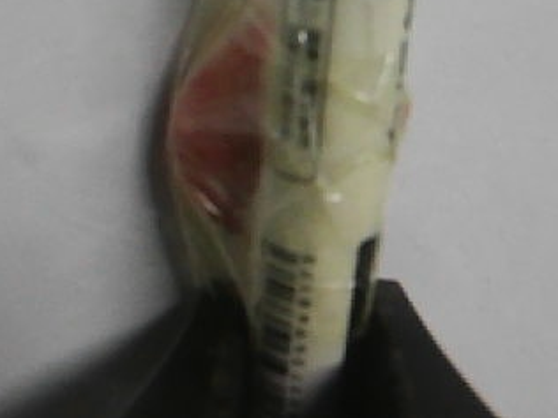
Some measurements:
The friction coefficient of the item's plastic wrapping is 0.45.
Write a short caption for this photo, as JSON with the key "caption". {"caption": "A blurry close-up of a plastic-wrapped item with a barcode between dark gripper fingers"}
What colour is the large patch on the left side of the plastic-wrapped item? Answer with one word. Red
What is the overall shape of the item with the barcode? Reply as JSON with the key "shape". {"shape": "long and narrow"}
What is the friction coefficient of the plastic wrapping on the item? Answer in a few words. It is 0.45
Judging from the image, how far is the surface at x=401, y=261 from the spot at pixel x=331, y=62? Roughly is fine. Approx. 2 inches
